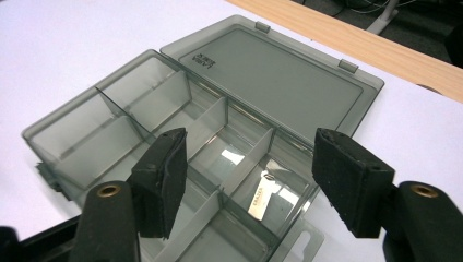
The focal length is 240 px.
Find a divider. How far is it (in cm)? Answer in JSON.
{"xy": [259, 150], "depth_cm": 18.2}
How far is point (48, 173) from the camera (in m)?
0.167
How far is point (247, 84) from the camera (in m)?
0.251
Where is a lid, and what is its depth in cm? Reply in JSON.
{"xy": [312, 92], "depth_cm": 24.6}
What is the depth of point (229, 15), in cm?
33.3
